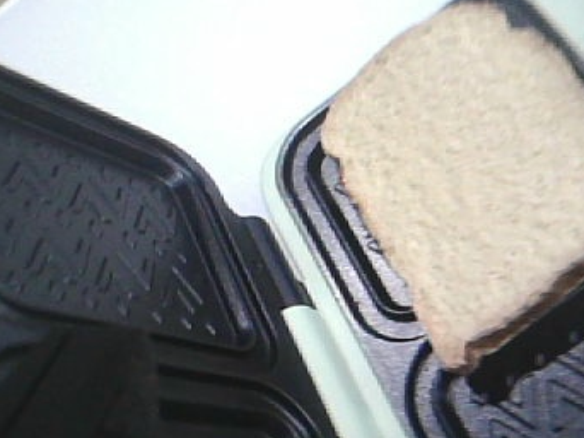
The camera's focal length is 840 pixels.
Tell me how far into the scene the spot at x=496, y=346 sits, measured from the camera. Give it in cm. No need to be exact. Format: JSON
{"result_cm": 30}
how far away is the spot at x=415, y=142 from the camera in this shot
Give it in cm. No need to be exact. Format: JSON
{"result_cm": 33}
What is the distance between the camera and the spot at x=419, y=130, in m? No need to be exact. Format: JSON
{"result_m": 0.33}
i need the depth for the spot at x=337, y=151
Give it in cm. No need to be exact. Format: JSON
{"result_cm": 35}
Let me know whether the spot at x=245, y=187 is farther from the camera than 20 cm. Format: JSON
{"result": true}
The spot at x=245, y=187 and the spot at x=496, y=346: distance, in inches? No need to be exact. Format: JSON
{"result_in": 8}
